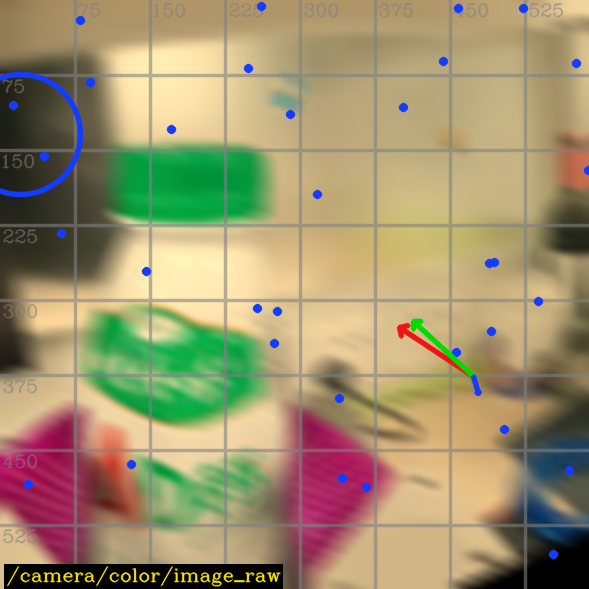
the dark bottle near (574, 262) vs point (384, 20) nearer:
Point (384, 20).
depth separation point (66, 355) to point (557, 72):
4 in.
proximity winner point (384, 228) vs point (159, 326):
Point (159, 326).
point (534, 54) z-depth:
21 in.
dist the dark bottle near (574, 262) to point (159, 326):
22 in.
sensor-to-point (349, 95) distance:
19 in.
